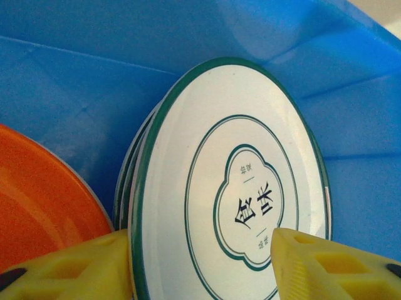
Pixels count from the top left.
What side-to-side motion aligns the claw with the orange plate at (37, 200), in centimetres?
left 6.2 centimetres

